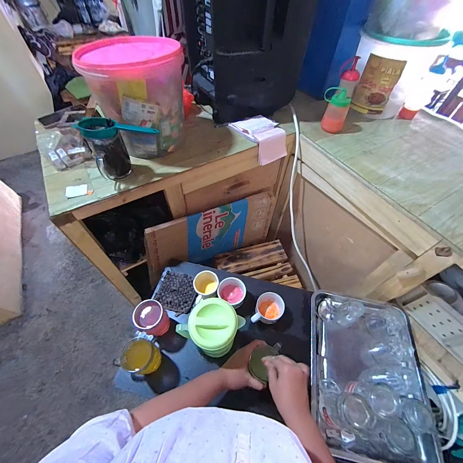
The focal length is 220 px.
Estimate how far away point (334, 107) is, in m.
0.718
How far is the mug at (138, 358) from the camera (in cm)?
57.6
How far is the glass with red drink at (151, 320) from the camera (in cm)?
62.8
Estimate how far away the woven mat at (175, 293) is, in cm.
73.3
